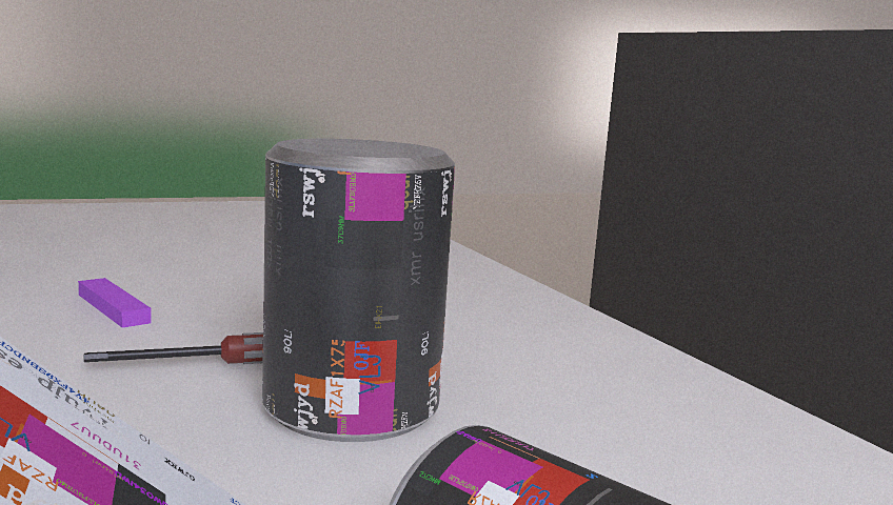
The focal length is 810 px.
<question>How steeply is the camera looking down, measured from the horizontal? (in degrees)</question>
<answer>13</answer>
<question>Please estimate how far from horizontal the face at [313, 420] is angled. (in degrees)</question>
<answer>90</answer>
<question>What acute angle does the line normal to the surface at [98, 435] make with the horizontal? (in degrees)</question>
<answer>48</answer>
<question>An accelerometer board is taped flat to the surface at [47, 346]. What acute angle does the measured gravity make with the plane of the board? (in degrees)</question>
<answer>90</answer>
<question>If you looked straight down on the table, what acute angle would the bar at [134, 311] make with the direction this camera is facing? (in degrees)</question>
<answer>42</answer>
